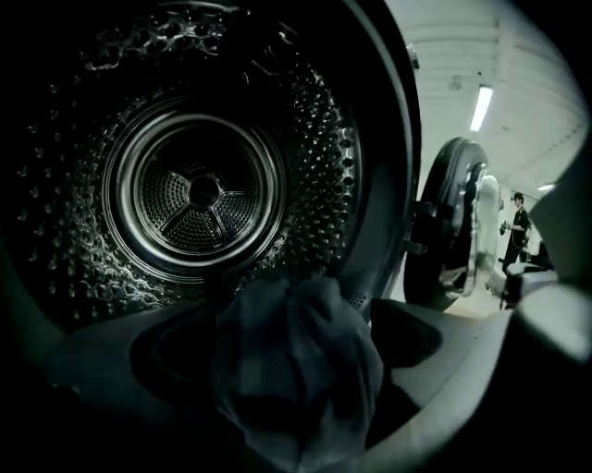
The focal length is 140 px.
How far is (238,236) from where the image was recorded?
1.619 feet

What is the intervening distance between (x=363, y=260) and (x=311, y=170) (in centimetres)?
31.9

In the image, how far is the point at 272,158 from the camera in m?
0.460

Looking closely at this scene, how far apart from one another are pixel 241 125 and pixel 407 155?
463 mm

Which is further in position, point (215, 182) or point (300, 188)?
point (300, 188)

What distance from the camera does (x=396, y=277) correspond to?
0.711 feet

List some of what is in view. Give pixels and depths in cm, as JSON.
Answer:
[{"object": "drum", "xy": [193, 194], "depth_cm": 35.7}]

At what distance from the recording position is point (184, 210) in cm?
35.1

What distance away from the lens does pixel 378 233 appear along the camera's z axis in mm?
213

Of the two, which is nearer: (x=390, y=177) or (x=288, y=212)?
(x=390, y=177)

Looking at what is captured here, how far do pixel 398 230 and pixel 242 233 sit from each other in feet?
1.556

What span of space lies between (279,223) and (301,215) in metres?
0.110

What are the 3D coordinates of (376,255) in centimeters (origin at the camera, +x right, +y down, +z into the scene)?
(13.2, 3.3, 21.2)

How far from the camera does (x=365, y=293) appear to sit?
199 millimetres

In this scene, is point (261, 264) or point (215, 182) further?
point (261, 264)

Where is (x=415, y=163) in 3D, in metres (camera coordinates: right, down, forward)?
(0.182, -0.111, 0.160)

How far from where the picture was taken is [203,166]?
0.356 m

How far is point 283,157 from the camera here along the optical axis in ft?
1.541
